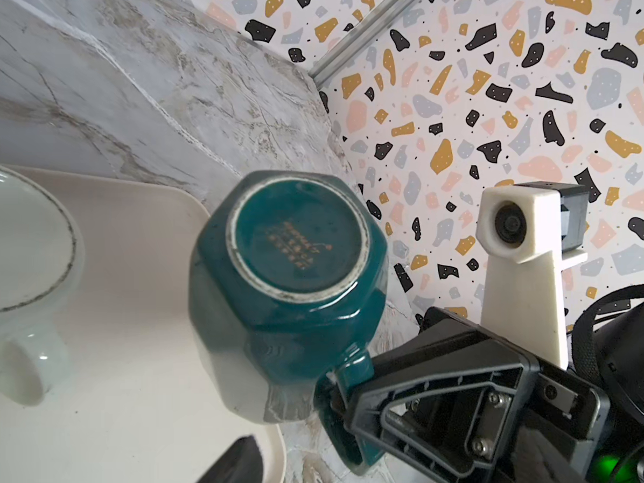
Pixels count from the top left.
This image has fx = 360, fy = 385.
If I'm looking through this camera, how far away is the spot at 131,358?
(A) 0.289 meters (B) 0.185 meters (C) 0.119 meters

(A)

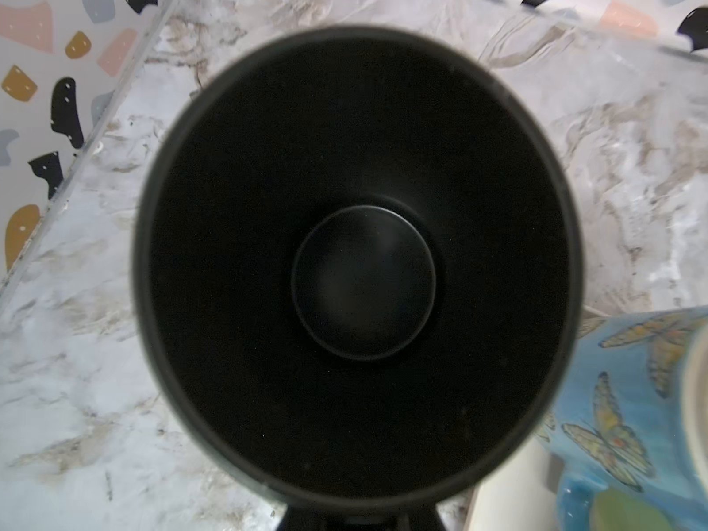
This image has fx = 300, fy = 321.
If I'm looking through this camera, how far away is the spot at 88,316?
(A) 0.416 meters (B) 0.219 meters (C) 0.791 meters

(B)

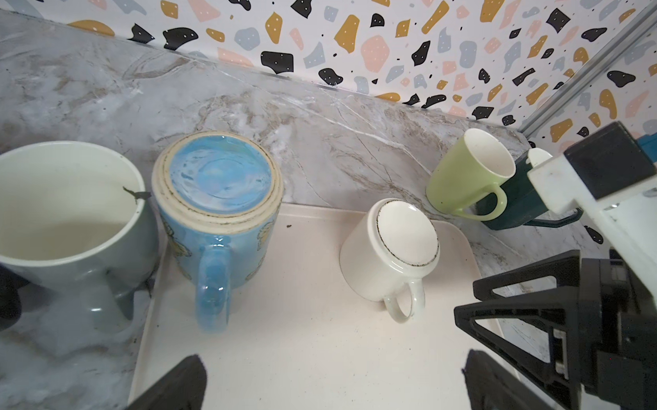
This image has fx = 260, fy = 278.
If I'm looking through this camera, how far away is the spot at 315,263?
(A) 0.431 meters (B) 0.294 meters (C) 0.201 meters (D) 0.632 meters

(B)

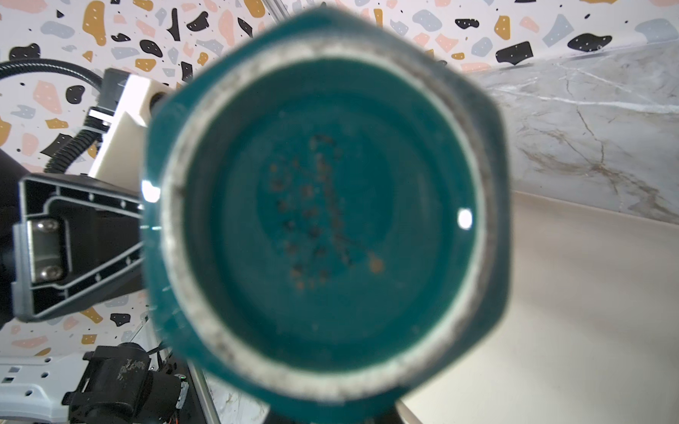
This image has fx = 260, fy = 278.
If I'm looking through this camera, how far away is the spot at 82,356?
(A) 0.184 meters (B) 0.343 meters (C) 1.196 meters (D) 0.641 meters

(B)

